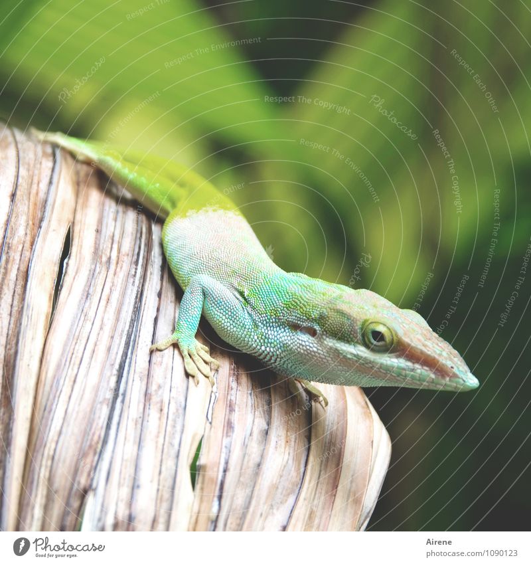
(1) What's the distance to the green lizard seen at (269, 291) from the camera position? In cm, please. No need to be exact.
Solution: Approximately 8 centimeters.
